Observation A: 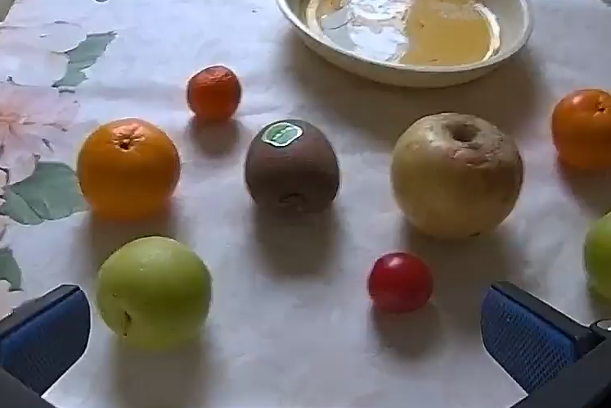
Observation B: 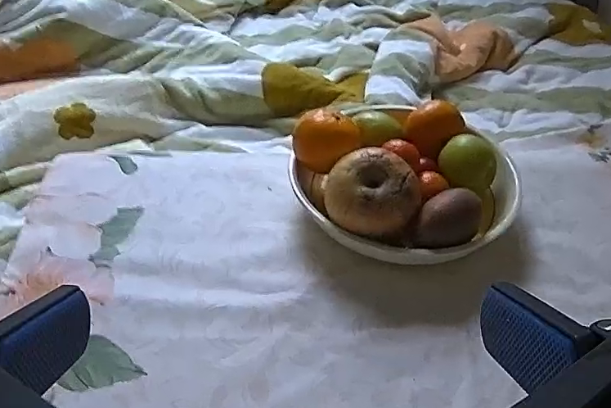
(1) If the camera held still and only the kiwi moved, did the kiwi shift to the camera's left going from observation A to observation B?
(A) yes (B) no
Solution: B
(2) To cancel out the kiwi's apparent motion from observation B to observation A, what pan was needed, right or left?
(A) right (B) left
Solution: B
